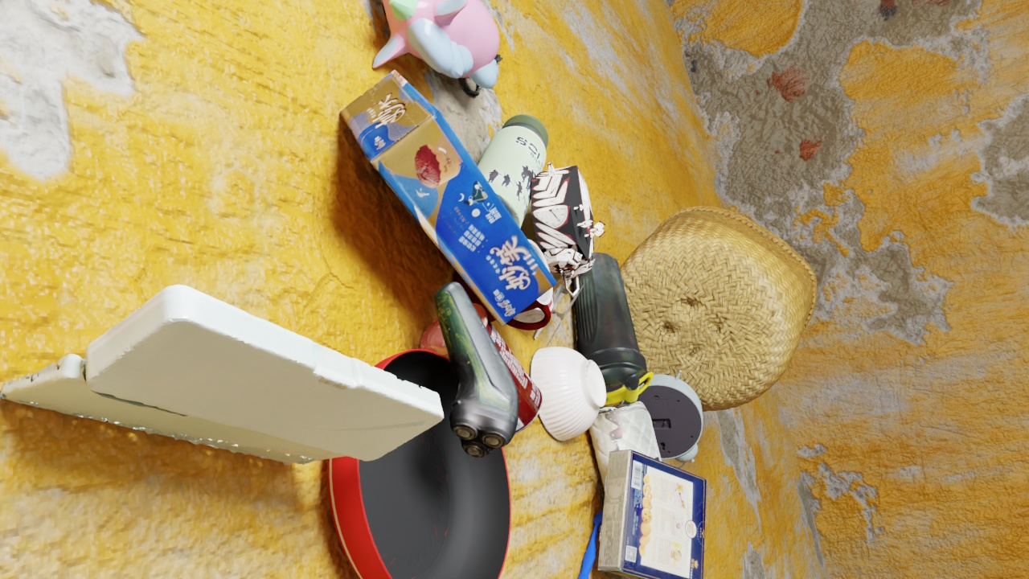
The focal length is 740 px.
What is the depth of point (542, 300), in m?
0.866
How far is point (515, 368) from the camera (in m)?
0.678
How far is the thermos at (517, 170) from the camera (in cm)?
90.1
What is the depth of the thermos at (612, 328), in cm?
103.5
